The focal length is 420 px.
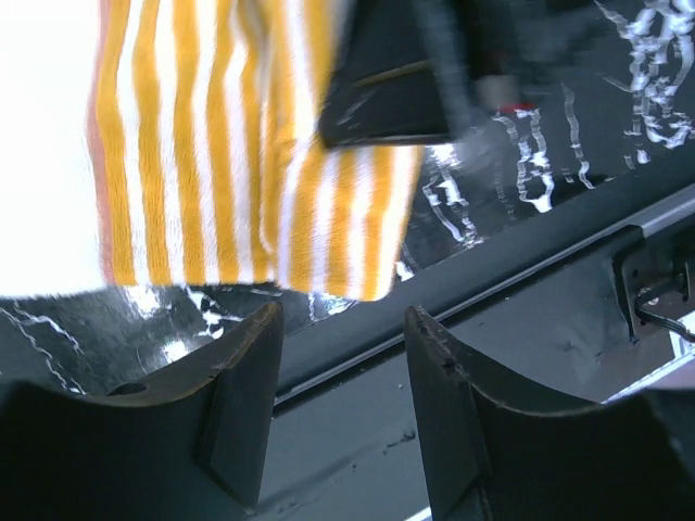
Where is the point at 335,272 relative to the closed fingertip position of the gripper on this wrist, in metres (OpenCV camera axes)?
(-0.004, -0.015, 0.040)

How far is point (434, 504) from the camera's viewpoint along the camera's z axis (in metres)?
0.104

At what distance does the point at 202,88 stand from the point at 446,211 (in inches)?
5.96

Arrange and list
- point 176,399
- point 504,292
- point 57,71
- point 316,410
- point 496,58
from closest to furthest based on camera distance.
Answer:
1. point 176,399
2. point 496,58
3. point 57,71
4. point 316,410
5. point 504,292

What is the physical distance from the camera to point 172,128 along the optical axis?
18.6 centimetres

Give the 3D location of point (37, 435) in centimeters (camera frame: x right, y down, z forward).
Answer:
(-2.8, 1.5, 3.8)

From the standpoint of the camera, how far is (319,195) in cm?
18.0

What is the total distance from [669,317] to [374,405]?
0.238 metres

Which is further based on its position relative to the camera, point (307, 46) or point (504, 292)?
point (504, 292)

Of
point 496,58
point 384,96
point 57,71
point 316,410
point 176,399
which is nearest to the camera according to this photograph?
point 176,399

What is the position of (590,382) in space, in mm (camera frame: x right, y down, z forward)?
(182, 89, 316)

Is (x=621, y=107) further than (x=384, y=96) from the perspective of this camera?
Yes

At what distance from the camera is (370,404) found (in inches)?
10.66

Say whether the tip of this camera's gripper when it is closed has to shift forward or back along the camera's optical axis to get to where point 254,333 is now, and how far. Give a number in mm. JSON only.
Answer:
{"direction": "back", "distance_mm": 36}

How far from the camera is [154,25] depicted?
18.0 cm

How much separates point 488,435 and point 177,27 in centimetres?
20.0

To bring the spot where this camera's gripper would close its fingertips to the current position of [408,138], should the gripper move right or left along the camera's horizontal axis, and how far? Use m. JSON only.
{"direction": "right", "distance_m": 0.023}

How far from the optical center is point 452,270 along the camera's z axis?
27.1 cm

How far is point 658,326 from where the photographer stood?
31.8 centimetres

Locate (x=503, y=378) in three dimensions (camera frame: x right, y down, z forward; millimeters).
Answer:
(31, 23, 86)

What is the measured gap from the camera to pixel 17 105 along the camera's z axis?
172mm

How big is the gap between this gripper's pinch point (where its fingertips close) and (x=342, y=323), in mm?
109

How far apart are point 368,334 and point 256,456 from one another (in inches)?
6.16

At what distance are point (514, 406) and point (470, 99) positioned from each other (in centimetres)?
9.1

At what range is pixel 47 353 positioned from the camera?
0.215 metres

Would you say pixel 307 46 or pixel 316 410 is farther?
pixel 316 410

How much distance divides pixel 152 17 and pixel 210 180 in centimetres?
7.2
